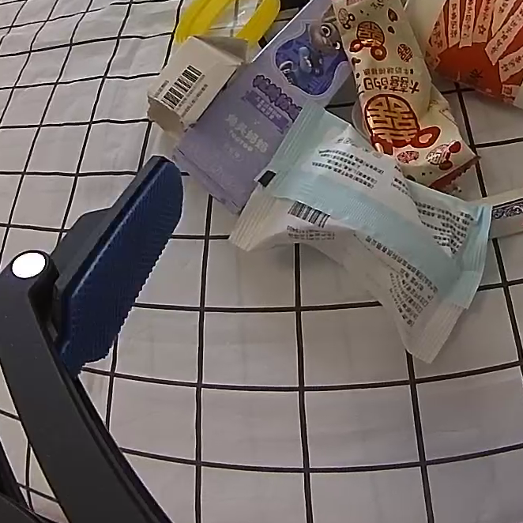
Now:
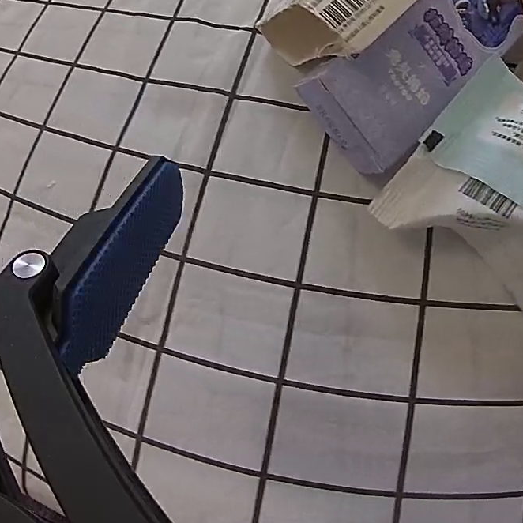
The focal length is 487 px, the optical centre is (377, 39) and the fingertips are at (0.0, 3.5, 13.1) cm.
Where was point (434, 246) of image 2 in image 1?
[302, 262]
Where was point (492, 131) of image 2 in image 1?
[312, 162]
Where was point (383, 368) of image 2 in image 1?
[274, 366]
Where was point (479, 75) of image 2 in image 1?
[302, 120]
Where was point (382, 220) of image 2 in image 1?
[241, 245]
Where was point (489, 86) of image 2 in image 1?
[311, 127]
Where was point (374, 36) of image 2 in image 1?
[202, 108]
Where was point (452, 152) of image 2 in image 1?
[283, 185]
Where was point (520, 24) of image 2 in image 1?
[344, 68]
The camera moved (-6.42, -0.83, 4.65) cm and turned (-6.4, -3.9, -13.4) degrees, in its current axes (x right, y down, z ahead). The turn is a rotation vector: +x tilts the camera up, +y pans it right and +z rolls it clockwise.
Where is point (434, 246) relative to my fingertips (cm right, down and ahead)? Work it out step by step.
Match in image 1: (302, 262)
Lens distortion: too large to triangulate
Estimated depth ≈ 17.7 cm
Right of the camera ≈ 2.2 cm
Down from the camera ≈ 8.1 cm
Offset = (right, down, depth) - fingertips = (2.2, 8.1, 17.7) - (0.0, 3.5, 13.1) = (2.2, 4.6, 4.6) cm
Between the fingers? no
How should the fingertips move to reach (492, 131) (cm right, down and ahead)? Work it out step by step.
Match in image 1: (312, 162)
Lens distortion: small
Without the rotation = (312, 162) rotated by (6.4, 3.9, 13.4) degrees = (326, 91)
Disparity in x = 326 - 492 = -166 px
Pixels from centre = 326 - 377 = -51 px
Depth = (focal length * move right - pixels from centre * move ahead) / disparity = (487 * (-6.42) - (-51) * 4.65) / (-166) = (-3126.54 - (-237.15)) / (-166) = -2889.39 / (-166) = 17.4 cm
Right of the camera = (x - centre x) * depth / focal length = (492 - 377) * 17.4 / 487 = 4.1 cm
Down from the camera = (y - centre y) * depth / focal length = (131 - 39) * 17.4 / 487 = 3.3 cm
Offset = (right, down, depth) - fingertips = (4.1, 3.3, 17.4) - (0.0, 3.5, 13.1) = (4.1, -0.2, 4.3) cm
Between the fingers? no
